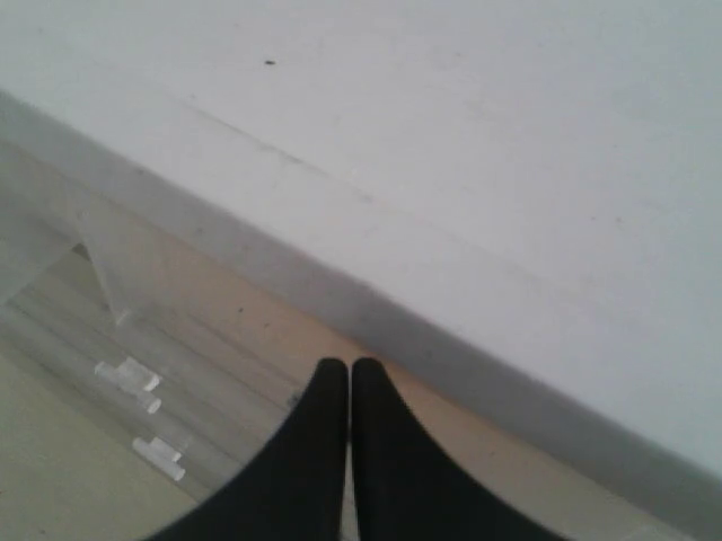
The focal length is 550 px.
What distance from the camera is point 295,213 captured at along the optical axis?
0.099m

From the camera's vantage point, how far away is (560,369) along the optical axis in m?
0.079

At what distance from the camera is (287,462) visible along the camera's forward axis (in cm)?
7.7

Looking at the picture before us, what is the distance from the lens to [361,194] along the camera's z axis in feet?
0.336

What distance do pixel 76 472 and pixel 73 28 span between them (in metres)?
0.245

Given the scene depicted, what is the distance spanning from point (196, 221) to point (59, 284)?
305 millimetres

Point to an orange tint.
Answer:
(243, 298)

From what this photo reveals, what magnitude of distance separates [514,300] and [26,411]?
0.314 metres

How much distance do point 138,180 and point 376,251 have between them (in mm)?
49

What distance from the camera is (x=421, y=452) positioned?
8.0 cm

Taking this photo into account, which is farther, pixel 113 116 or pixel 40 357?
pixel 40 357

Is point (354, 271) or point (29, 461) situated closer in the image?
point (354, 271)

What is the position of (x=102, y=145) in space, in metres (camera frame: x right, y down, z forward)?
(-0.049, -0.019, 0.107)

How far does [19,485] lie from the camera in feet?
0.930

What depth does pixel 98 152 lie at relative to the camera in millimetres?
109

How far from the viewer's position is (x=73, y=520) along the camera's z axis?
0.276m

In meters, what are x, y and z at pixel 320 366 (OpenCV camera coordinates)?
(-0.007, 0.024, 0.110)

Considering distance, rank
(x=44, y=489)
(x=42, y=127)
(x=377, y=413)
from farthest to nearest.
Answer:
(x=44, y=489)
(x=42, y=127)
(x=377, y=413)
